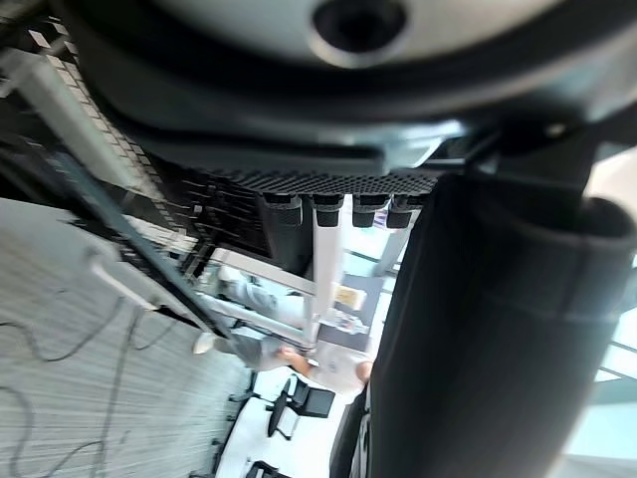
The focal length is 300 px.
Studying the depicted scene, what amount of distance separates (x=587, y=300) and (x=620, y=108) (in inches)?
1.04

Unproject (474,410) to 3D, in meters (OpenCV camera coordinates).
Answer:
(0.023, 0.026, 0.049)

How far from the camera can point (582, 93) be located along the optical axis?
1.49 inches

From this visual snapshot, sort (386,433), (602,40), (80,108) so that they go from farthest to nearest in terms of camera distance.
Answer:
(80,108), (386,433), (602,40)

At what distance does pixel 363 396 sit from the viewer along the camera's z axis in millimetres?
105

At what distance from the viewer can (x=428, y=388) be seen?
53 millimetres

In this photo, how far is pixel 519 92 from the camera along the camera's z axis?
0.126ft

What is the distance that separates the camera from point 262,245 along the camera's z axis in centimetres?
66.0

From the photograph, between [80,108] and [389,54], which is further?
[80,108]

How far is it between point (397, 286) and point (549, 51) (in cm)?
4.7

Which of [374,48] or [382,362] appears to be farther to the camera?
[382,362]

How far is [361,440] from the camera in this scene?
9.5 centimetres

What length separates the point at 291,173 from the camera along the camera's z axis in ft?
0.213

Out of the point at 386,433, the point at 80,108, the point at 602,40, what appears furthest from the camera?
the point at 80,108

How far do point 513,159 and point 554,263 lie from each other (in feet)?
0.052

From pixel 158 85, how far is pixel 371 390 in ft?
0.256

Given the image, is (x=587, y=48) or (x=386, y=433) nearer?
(x=587, y=48)

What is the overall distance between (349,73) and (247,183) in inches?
1.86

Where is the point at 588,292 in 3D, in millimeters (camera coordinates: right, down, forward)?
(36, 5, 42)

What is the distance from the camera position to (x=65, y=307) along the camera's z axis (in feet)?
3.337

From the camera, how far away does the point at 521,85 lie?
0.123ft

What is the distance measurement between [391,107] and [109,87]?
0.043m

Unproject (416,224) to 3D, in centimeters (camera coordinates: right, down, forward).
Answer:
(1.8, -0.6, 6.2)
